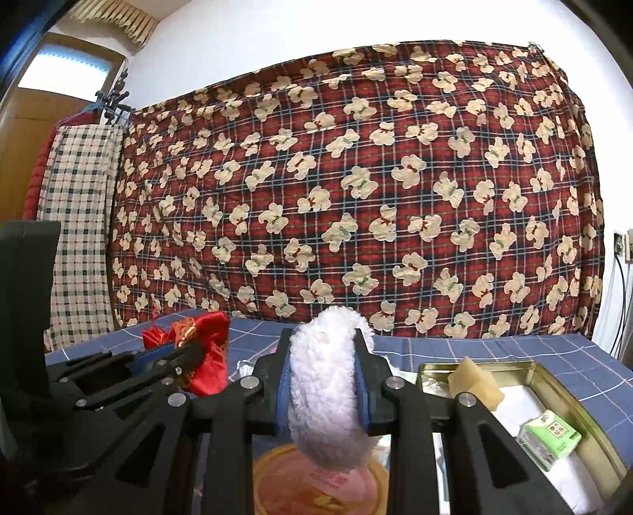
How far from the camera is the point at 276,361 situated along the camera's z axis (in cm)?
9.0

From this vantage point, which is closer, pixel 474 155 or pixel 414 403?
pixel 414 403

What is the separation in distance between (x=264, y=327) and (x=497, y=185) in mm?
636

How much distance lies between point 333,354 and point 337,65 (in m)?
0.683

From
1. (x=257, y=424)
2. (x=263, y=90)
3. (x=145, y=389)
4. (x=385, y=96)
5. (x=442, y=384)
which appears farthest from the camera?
(x=263, y=90)

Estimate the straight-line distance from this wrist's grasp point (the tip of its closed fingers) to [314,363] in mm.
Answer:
38

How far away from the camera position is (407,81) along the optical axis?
43.2cm

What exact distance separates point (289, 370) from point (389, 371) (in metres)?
0.040

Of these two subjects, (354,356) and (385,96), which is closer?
(354,356)

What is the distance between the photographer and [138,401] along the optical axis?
7.3 centimetres

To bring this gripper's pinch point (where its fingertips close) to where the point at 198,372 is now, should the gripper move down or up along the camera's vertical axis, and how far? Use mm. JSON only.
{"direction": "down", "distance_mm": 36}

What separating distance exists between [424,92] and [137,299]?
1148mm

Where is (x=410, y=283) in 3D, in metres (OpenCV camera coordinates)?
(0.195, 0.023, 0.495)

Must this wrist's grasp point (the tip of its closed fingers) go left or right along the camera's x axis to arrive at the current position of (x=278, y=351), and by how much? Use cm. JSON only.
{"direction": "left", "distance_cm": 1.8}

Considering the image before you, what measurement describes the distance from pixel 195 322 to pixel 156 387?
0.076 meters

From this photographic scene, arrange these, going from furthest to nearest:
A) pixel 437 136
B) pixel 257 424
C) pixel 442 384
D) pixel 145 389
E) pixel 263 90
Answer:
pixel 263 90 → pixel 437 136 → pixel 442 384 → pixel 145 389 → pixel 257 424

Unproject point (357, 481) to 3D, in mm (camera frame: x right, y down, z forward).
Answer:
(25, 135, 114)

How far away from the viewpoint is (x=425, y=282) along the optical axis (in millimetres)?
487

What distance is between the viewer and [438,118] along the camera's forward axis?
41.3 centimetres

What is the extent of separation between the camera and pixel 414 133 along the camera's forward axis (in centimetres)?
43.5

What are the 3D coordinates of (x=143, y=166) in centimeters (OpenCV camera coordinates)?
(-64.9, -39.3, 66.0)

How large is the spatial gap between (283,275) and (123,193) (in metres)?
0.818

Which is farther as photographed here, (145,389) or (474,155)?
(474,155)

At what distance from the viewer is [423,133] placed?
0.427m

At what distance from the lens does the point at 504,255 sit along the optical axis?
0.433 meters

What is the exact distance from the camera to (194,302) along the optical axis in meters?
0.690

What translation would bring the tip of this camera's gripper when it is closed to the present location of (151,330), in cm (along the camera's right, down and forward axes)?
(-16.2, 1.9, 5.9)
